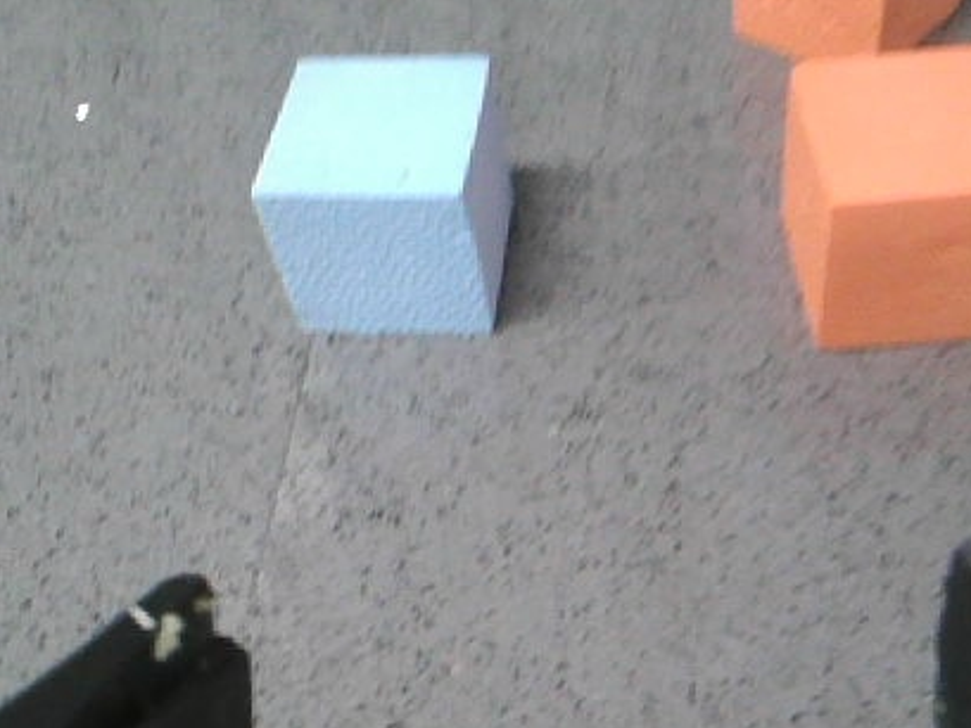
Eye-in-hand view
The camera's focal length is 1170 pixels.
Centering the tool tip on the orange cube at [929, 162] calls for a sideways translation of 0.09m right.
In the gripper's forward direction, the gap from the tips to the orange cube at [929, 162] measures 0.20m.
